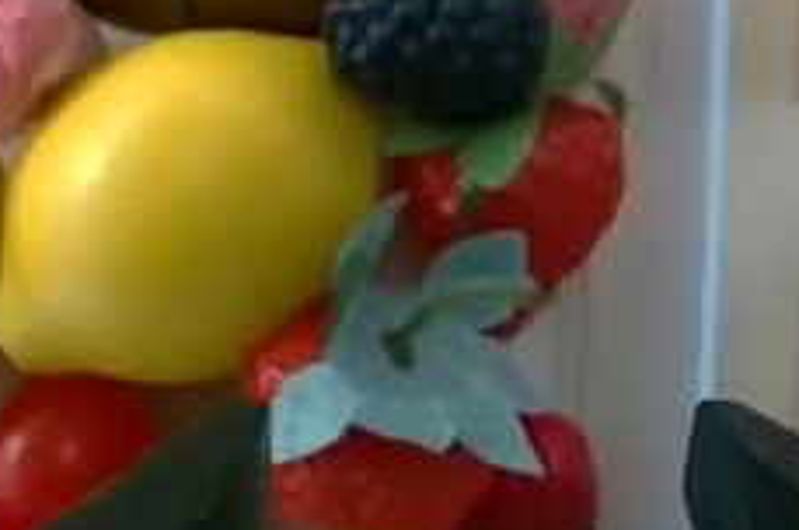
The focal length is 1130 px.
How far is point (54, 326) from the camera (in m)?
0.135
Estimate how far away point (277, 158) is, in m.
0.133
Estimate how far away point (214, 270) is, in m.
0.132
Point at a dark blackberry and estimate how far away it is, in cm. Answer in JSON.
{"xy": [437, 22], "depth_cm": 13.4}
